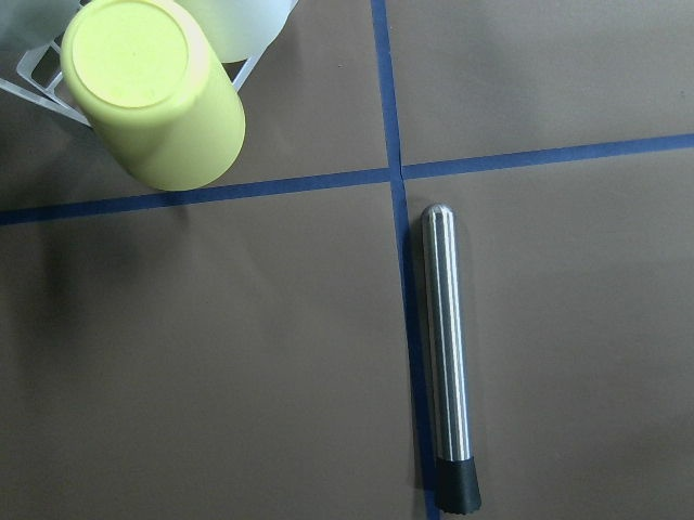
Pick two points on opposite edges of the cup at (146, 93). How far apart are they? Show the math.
Actual size ≈ 5.7 cm
Opposite edges: (92, 125), (213, 55)
Size in the image = √((213 - 92)² + (125 - 55)²) = 140 px
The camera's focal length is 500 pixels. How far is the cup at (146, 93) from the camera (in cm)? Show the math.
Depth = focal length × actual size / size in the image = 500 × 5.7 / 140 = 20.4 cm
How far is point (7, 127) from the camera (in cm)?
35.1
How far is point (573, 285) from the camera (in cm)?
35.4
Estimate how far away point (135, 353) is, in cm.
35.6
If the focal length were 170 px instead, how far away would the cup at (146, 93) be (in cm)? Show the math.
Depth = focal length × actual size / size in the image = 170 × 5.7 / 140 = 6.9 cm
